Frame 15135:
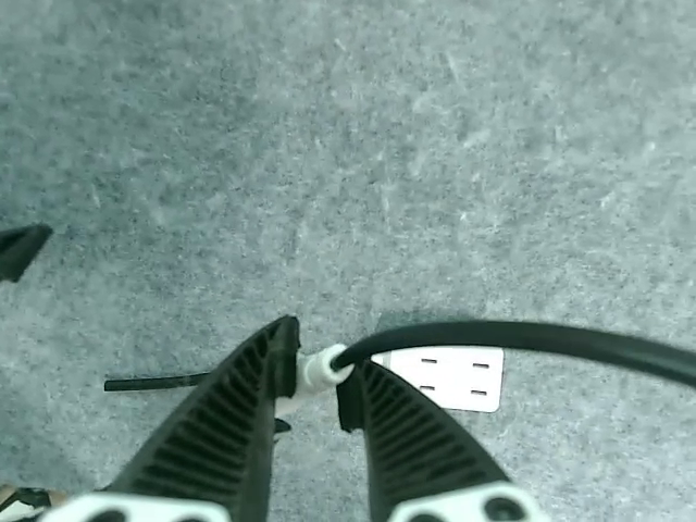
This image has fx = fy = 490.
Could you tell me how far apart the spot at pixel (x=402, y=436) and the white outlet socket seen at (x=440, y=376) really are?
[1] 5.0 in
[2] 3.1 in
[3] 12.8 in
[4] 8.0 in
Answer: [1] 5.0 in
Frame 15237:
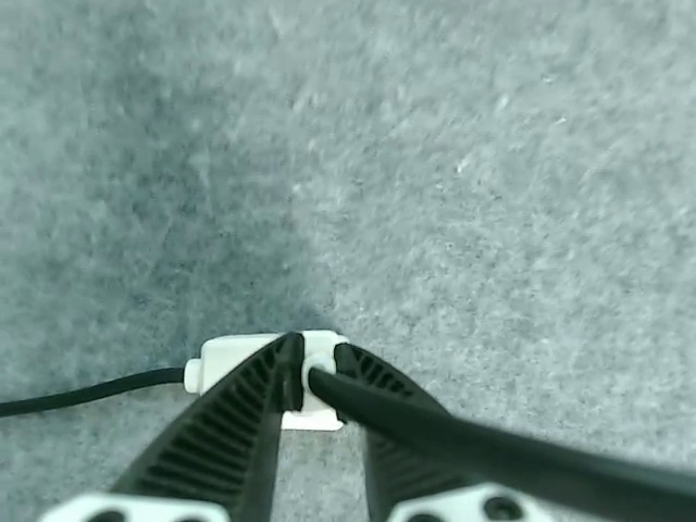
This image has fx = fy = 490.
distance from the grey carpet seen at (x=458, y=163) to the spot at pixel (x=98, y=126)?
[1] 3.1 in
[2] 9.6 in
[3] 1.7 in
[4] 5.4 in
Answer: [4] 5.4 in
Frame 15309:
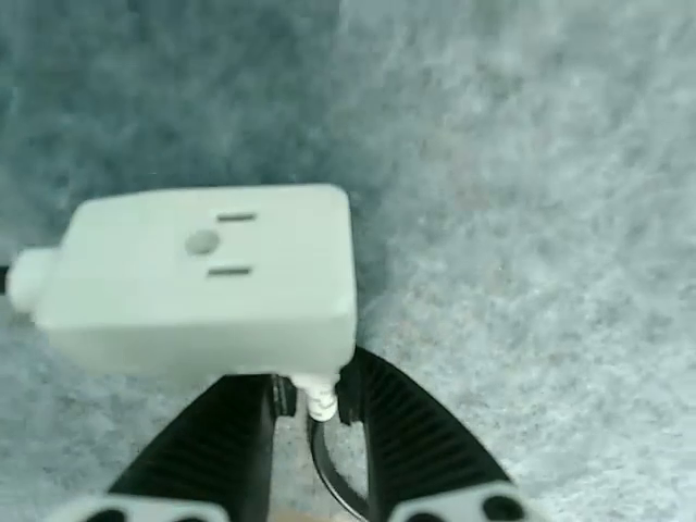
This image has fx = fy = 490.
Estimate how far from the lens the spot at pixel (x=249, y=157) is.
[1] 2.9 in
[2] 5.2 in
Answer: [1] 2.9 in
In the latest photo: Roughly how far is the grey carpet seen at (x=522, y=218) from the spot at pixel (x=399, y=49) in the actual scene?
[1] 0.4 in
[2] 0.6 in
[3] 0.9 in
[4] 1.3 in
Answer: [4] 1.3 in
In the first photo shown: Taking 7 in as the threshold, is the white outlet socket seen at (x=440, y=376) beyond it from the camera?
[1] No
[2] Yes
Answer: [2] Yes
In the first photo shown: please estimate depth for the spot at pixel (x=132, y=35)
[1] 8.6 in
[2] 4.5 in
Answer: [1] 8.6 in
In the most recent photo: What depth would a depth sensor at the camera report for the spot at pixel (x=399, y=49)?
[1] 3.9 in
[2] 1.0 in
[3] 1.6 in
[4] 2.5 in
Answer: [4] 2.5 in
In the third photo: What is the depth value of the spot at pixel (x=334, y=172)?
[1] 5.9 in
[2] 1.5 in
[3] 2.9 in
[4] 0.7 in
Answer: [3] 2.9 in
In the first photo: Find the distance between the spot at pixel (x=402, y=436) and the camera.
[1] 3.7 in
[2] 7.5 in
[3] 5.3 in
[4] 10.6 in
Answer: [1] 3.7 in
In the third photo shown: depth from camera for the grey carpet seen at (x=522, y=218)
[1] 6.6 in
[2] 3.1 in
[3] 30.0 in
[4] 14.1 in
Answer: [2] 3.1 in
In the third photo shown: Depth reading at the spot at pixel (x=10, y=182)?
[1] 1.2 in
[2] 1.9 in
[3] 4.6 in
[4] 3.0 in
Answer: [4] 3.0 in
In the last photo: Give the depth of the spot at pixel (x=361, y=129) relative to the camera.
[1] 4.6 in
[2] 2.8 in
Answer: [2] 2.8 in
